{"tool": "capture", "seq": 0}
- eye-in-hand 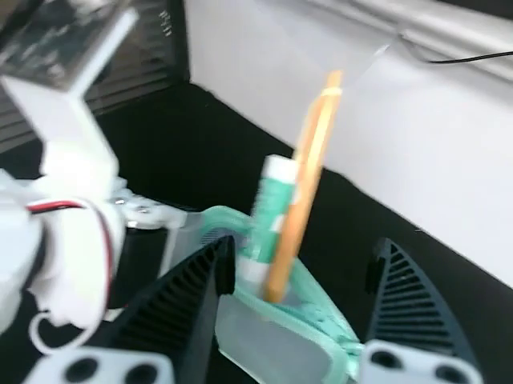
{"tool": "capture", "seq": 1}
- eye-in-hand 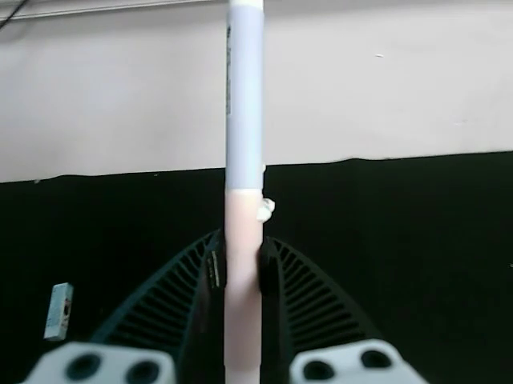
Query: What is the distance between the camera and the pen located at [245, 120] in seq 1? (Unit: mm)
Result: 135
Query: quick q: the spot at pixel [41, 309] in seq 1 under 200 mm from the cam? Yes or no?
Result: No.
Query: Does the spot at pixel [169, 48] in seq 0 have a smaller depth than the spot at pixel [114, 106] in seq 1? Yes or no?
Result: No.
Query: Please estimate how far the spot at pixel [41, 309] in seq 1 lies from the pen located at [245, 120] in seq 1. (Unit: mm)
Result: 438
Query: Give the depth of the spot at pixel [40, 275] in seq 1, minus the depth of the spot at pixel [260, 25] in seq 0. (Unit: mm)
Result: -107
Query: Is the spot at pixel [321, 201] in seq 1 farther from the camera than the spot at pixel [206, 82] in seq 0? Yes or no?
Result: No.
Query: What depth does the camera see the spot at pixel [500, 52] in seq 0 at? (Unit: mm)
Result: 350
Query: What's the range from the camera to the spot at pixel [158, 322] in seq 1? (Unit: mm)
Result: 90
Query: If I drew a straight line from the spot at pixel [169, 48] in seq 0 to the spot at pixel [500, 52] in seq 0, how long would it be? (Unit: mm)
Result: 601
